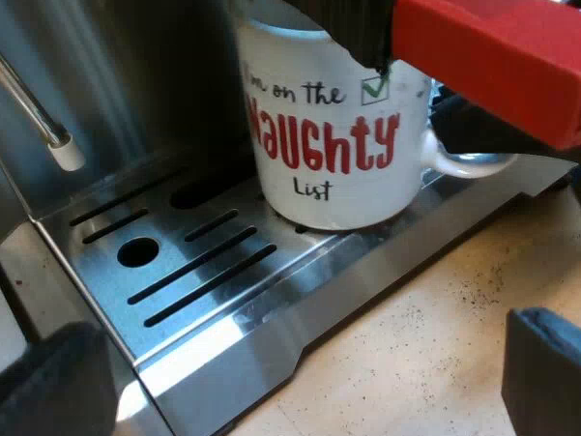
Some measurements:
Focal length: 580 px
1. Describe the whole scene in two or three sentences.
A white mug with red and black lettering stands on a shiny metal drip tray with slots and holes, and a thin metal wand with a pale tip hangs at the left. The machine rests on a light beige surface scattered with dark specks. A red and black object reaches in at the upper right, and blurry dark gripper fingers show at the lower corners.
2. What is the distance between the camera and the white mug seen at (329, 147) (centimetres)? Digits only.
22.9
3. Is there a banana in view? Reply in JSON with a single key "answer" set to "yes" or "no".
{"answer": "no"}
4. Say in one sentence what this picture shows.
A white mug with printed lettering sits on the slotted metal drip tray of what looks like a coffee machine, with parts of a gripper at the edges of the view.
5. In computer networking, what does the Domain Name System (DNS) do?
It translates human-readable domain names into IP addresses.
